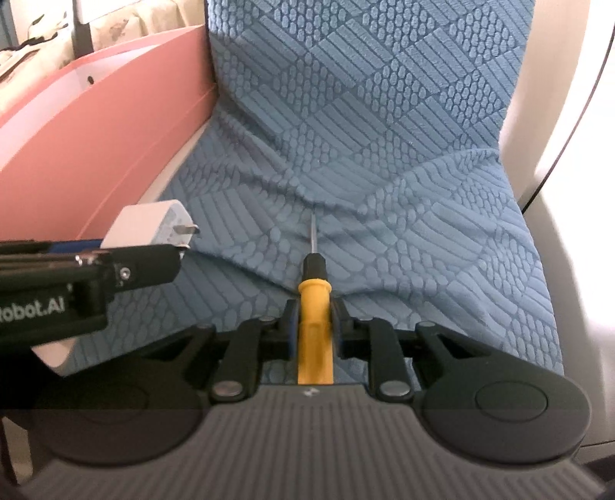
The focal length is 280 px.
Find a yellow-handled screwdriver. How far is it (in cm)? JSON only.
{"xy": [314, 363], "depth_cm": 11.6}
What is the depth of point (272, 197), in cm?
24.2
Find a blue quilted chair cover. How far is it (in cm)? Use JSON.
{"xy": [364, 113], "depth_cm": 28.5}
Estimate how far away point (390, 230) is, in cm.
22.3
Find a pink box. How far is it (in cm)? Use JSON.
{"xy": [84, 148], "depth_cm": 15.8}
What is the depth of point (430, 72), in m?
0.25
